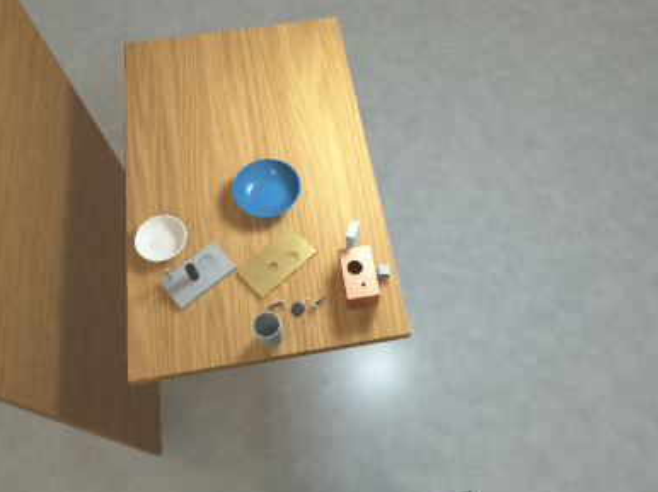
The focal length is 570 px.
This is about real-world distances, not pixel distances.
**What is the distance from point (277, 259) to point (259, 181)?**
About 0.21 m.

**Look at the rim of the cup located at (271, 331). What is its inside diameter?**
About 0.05 m.

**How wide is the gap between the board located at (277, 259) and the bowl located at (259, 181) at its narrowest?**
About 0.03 m.

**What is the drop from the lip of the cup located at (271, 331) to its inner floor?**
About 0.08 m.

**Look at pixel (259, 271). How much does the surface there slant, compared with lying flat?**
About 0 degrees.

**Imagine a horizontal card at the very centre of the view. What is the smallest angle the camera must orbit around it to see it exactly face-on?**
About 26 degrees.

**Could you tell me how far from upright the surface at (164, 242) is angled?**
About 89 degrees.

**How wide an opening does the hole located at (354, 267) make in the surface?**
About 0.03 m.

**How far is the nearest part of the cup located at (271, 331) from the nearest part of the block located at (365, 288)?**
About 0.14 m.

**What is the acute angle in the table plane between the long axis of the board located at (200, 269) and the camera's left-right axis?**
About 41 degrees.

